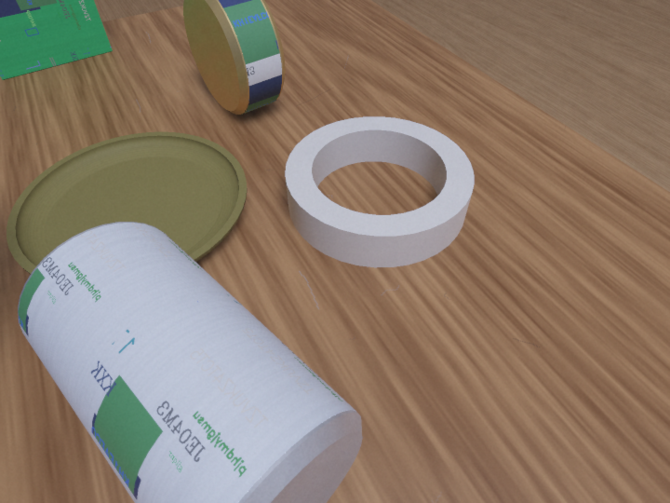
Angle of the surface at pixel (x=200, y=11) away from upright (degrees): 0°
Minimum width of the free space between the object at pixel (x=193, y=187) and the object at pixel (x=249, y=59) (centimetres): 3.4 centimetres
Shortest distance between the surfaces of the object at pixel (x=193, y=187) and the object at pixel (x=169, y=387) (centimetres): 0.7 centimetres
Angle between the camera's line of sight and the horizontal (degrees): 48°
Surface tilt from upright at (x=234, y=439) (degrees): 84°
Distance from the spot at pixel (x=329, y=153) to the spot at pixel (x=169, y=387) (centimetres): 18.8 centimetres
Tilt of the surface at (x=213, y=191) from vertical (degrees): 90°
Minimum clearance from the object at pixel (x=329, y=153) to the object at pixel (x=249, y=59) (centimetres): 5.2 centimetres
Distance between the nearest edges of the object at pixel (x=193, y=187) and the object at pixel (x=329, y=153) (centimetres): 2.3 centimetres
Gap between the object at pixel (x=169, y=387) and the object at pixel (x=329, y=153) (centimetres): 6.4 centimetres
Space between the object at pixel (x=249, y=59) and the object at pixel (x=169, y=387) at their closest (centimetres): 13.8 centimetres
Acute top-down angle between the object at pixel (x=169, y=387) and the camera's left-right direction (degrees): 44°
